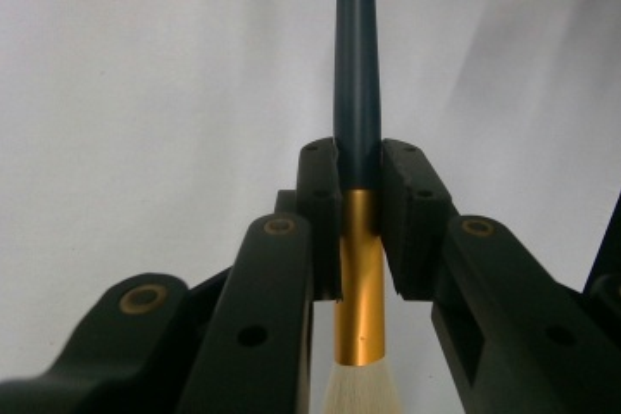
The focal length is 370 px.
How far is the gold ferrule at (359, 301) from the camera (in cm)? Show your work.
Real size ≈ 4.8 cm
Endpoints: (359, 190), (359, 364)
Apparent size = 364 − 190 = 174 px
Depth = focal length × real size / apparent size = 370 × 4.8 / 174 = 10.2 cm
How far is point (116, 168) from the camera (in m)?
0.153
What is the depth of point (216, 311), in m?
0.057
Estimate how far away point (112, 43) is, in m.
0.153
